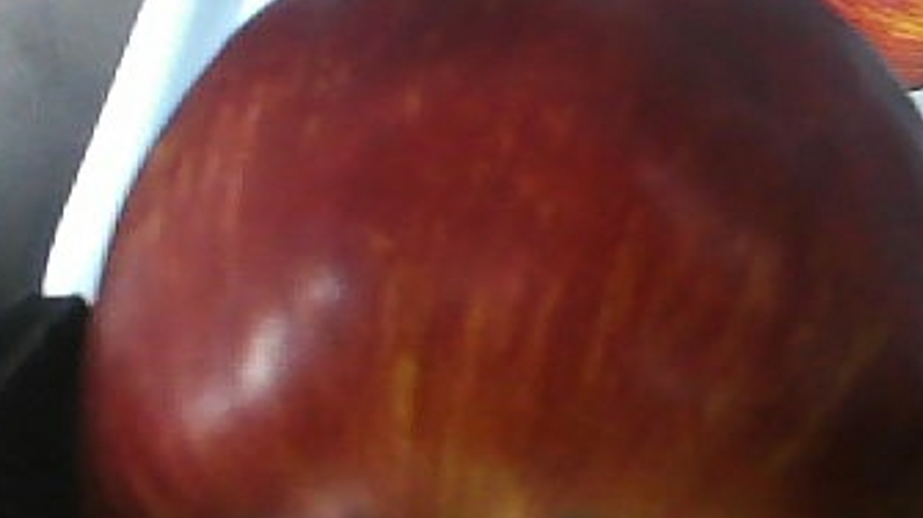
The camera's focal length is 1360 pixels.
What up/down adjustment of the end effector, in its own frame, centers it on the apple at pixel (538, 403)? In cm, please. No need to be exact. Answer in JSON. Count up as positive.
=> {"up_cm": 2}
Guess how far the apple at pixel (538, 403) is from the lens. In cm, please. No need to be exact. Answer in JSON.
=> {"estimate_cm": 9}
